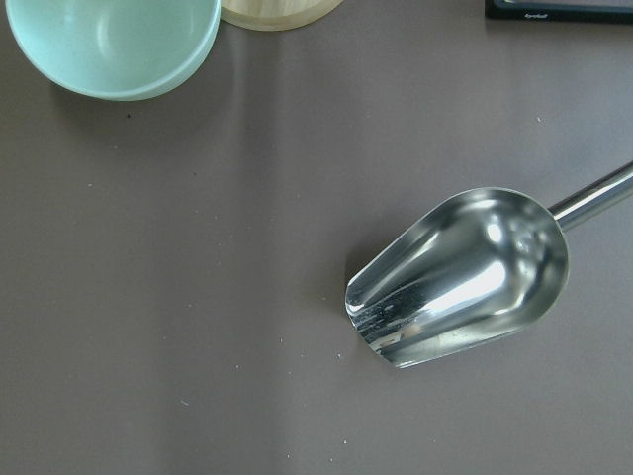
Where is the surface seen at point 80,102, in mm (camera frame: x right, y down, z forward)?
(-176, -99, 339)

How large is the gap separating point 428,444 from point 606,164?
24.2cm

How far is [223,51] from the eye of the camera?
0.337 m

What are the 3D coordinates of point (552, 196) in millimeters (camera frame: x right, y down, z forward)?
(171, -29, 333)

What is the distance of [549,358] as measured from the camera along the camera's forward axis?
0.332m

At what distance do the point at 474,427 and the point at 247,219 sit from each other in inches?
8.84

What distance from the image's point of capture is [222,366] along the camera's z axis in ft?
1.100

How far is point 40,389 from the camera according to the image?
337 mm

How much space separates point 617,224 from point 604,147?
0.056 metres

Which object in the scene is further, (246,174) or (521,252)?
(246,174)

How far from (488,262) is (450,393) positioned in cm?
10.2

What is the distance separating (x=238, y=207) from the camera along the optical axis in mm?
336

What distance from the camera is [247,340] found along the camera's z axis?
33.5cm

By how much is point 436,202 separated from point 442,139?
0.152ft

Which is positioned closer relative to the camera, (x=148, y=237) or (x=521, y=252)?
(x=521, y=252)

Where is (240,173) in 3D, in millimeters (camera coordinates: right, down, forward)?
(-57, -46, 336)

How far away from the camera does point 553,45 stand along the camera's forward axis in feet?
1.094

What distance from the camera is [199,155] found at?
0.337 m

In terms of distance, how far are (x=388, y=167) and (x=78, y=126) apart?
0.231 metres

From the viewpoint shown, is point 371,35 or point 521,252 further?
point 371,35

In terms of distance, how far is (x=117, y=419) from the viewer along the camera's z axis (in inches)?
13.23
